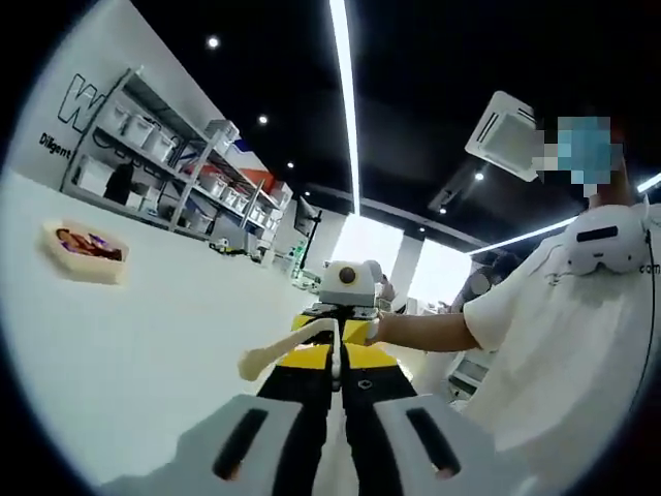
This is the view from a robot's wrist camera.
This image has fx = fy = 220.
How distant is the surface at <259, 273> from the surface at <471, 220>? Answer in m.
About 4.94 metres apart.
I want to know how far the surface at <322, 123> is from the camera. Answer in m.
Estimated at 3.00 metres.
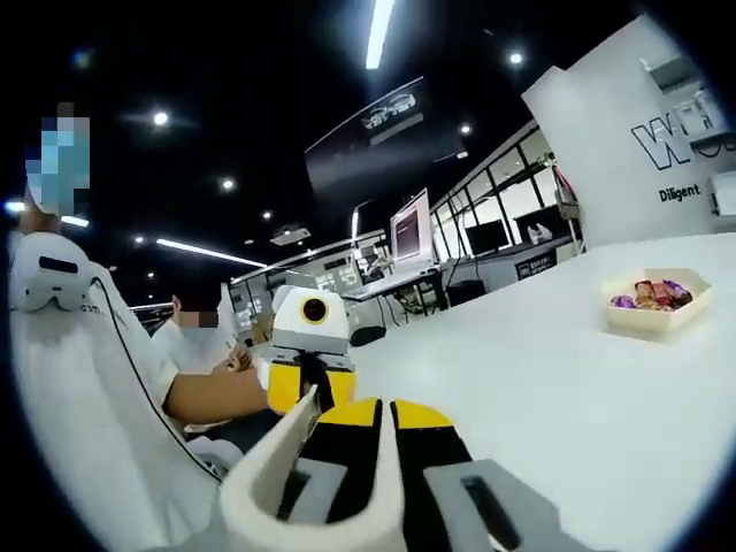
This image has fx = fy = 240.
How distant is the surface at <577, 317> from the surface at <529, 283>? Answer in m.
About 0.40 metres apart.
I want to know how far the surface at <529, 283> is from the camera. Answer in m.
Estimated at 0.67 metres.
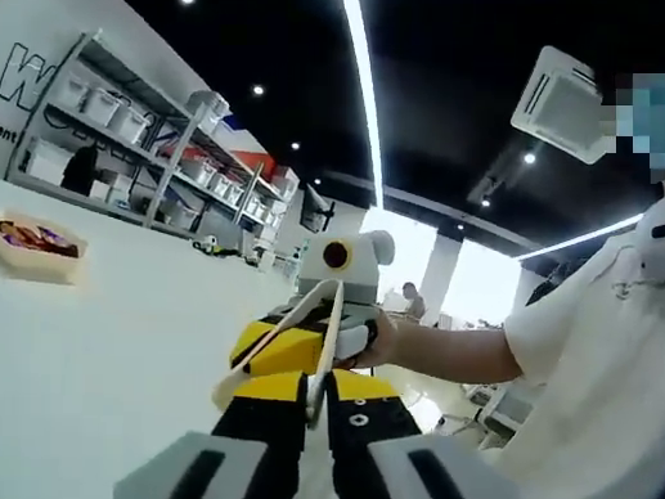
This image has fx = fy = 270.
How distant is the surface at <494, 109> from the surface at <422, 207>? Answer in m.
About 3.49 metres apart.
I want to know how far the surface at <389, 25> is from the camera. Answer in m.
Estimated at 1.75 metres.
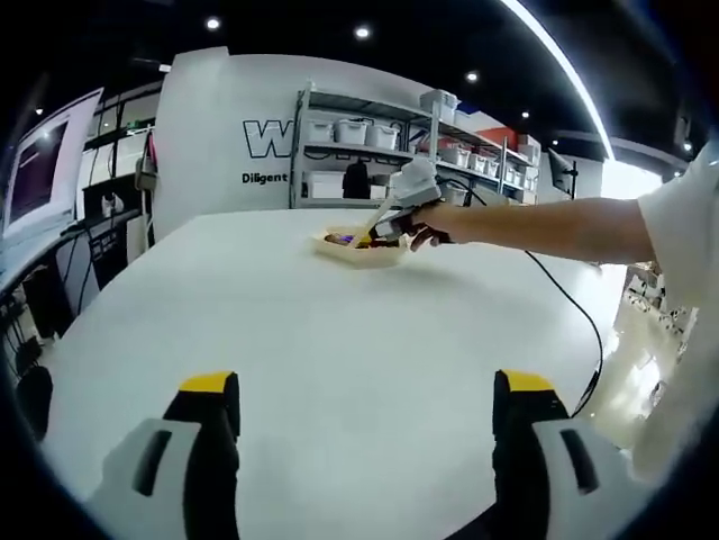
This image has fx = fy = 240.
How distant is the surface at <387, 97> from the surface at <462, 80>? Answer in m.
About 1.30 metres apart.
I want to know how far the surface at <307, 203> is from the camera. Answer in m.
Estimated at 2.20 metres.
